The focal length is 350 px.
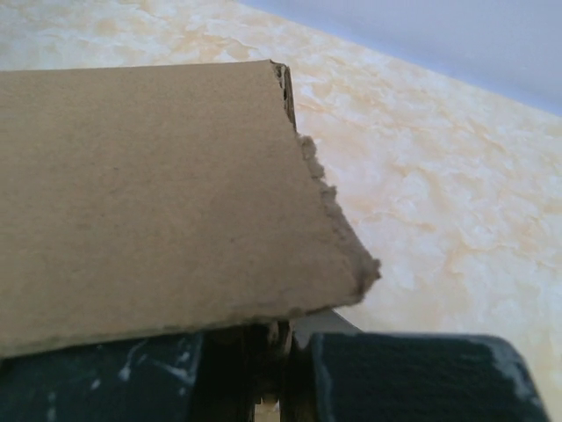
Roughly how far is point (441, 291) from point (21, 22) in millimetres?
464

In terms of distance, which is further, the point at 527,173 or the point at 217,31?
the point at 217,31

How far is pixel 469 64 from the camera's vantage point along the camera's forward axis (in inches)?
15.19

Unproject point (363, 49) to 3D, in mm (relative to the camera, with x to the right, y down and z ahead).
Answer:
(93, -186, 389)

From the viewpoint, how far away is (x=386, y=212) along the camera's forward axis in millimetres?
287

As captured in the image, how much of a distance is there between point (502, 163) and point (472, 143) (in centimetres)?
3.4

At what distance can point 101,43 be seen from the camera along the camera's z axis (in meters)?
0.342

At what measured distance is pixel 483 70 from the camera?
38.5 centimetres

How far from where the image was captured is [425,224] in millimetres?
286

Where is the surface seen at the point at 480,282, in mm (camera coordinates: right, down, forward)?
(156, 54, 267)

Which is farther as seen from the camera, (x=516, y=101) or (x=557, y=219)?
(x=516, y=101)

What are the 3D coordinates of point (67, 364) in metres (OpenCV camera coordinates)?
(-0.020, 0.014, 0.031)

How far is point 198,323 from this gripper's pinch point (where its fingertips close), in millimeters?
105

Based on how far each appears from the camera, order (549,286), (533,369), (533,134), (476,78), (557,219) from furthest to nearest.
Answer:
(476,78) → (533,134) → (557,219) → (549,286) → (533,369)

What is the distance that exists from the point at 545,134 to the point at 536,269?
16.7 centimetres

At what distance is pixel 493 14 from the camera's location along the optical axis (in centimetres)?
33.9

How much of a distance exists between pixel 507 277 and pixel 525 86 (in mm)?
242

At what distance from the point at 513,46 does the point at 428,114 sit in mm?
117

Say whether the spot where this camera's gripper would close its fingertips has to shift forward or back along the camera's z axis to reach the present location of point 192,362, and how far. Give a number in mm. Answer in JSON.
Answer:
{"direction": "back", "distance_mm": 117}

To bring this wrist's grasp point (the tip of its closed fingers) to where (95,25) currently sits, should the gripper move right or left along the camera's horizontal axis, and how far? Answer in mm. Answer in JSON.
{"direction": "left", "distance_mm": 190}

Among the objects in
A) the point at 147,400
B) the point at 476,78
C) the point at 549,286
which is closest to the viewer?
the point at 147,400

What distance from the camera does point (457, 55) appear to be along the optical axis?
0.383 m

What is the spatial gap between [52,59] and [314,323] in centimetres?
37.5

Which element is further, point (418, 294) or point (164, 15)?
point (164, 15)

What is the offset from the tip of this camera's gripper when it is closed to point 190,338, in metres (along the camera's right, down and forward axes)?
(-0.005, -0.008, -0.116)

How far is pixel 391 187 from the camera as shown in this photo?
300 millimetres

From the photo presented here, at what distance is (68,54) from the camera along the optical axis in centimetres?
32.8
